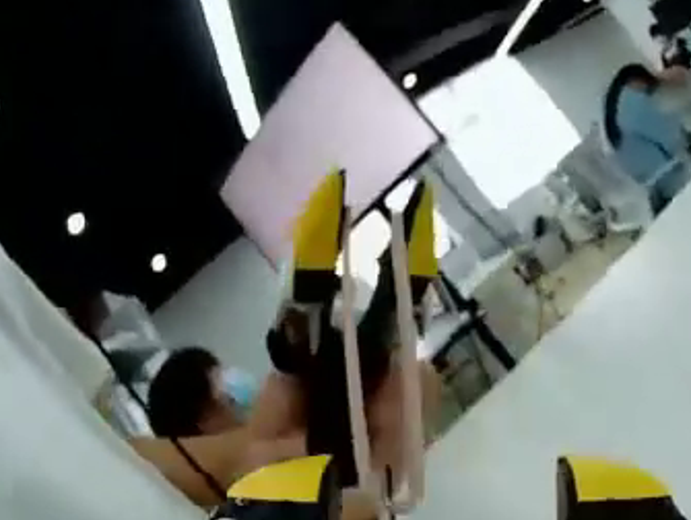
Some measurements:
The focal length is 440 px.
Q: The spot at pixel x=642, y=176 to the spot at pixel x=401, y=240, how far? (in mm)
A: about 1956 millimeters
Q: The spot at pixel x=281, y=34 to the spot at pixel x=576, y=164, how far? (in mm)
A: about 2319 millimeters
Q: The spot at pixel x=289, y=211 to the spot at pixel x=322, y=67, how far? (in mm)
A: about 371 millimeters
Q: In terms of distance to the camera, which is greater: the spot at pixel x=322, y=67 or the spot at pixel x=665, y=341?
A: the spot at pixel x=322, y=67
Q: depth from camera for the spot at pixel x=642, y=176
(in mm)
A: about 1621 millimeters
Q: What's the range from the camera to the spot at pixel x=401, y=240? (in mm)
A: about 207 millimeters
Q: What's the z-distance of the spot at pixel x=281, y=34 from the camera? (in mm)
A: about 2985 millimeters
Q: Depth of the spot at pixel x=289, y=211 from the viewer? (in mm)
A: about 1100 millimeters
